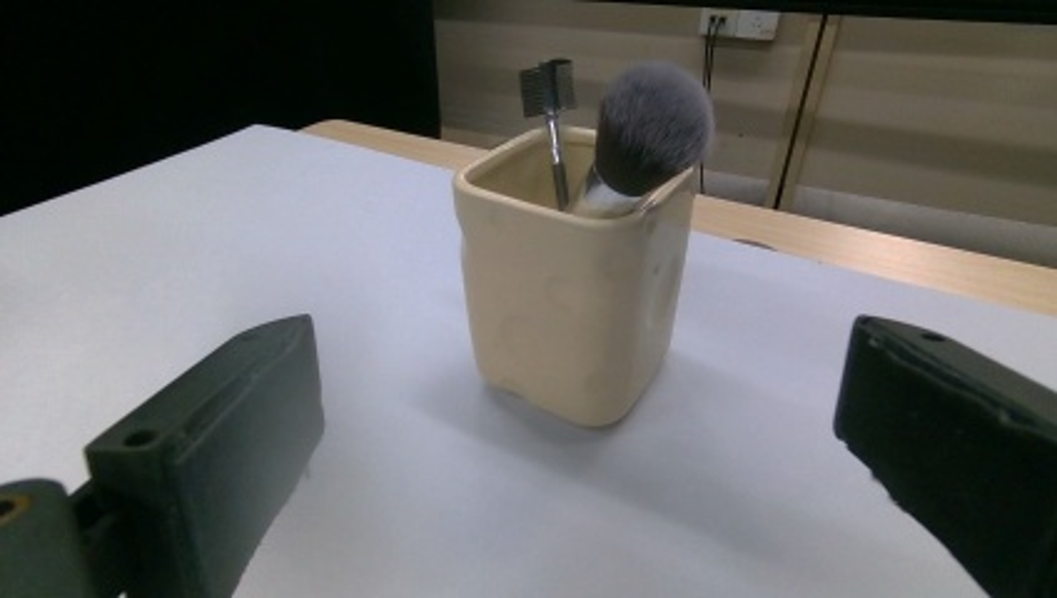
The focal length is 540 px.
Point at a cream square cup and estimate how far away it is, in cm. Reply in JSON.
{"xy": [569, 277], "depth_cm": 19.4}
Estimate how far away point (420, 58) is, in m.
1.290
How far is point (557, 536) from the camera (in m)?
0.206
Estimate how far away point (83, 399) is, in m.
0.274
